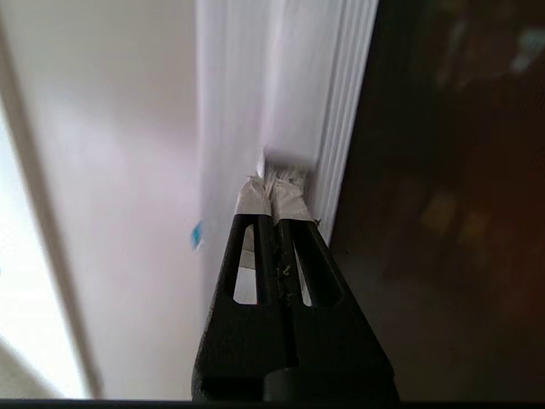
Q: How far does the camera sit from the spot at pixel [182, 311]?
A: approx. 65.5 cm
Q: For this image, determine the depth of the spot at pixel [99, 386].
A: approx. 113.2 cm
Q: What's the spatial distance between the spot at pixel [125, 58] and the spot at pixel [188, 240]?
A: approx. 27.0 cm
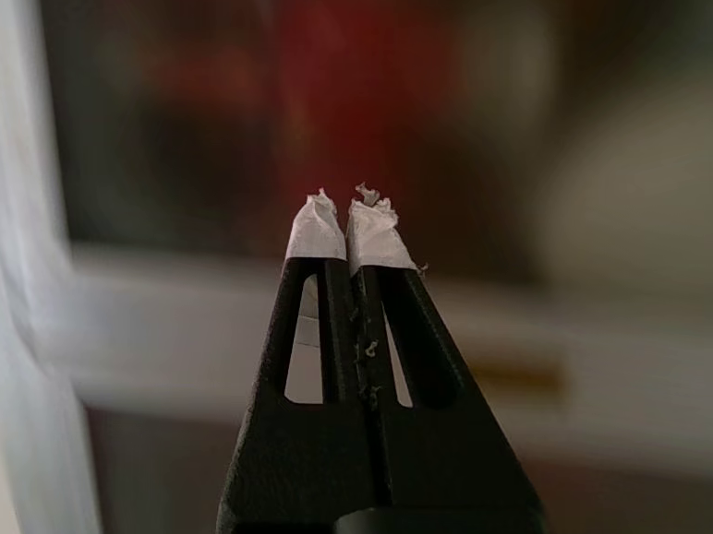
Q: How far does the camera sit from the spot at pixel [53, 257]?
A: approx. 35.0 cm
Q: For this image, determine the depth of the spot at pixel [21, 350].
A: approx. 37.8 cm
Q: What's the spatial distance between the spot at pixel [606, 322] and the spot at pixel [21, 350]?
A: approx. 37.6 cm
